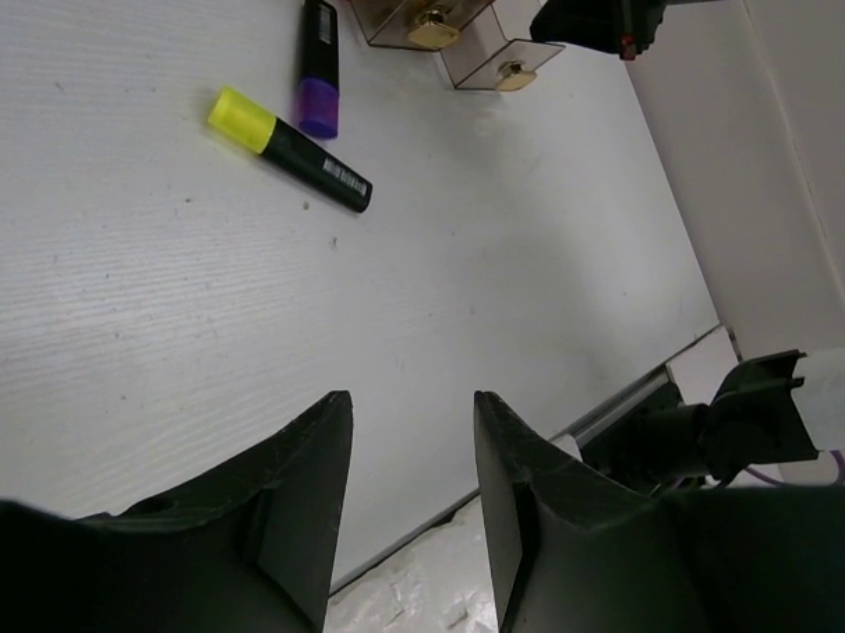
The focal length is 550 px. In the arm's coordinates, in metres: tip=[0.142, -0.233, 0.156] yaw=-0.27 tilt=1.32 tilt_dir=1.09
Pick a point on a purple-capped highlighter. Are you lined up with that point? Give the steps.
Purple-capped highlighter: at (320, 56)
Going straight down, the gripper lands at: (214, 462)
Offset right in the picture ~ 0.024 m
Offset up in the picture ~ 0.256 m
Picture right, in the arm's axes = (cos(yaw), sin(yaw)) = (cos(-0.27), sin(-0.27)) = (0.964, -0.267)
Picture up, in the arm's axes = (-sin(yaw), cos(yaw)) = (0.267, 0.964)
Move = offset right * picture right + offset up * picture up = 0.024 * (0.964, -0.267) + 0.256 * (0.267, 0.964) = (0.091, 0.240) m
New position = tip + move = (0.142, -0.233) + (0.091, 0.240) = (0.233, 0.007) m
Distance to move = sqrt(0.091**2 + 0.240**2) = 0.257 m
Lined up (within 0.02 m)? 0.257 >= 0.02, so no
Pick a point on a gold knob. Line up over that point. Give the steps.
Gold knob: at (515, 77)
Going straight down, the gripper lands at: (214, 462)
Offset right in the picture ~ 0.185 m
Offset up in the picture ~ 0.325 m
Picture right, in the arm's axes = (cos(yaw), sin(yaw)) = (cos(-0.27), sin(-0.27)) = (0.964, -0.267)
Picture up, in the arm's axes = (-sin(yaw), cos(yaw)) = (0.267, 0.964)
Move = offset right * picture right + offset up * picture up = 0.185 * (0.964, -0.267) + 0.325 * (0.267, 0.964) = (0.265, 0.264) m
New position = tip + move = (0.142, -0.233) + (0.265, 0.264) = (0.407, 0.031) m
Distance to move = sqrt(0.265**2 + 0.264**2) = 0.374 m
Lined up before moving (within 0.02 m)? 0.374 >= 0.02, so no
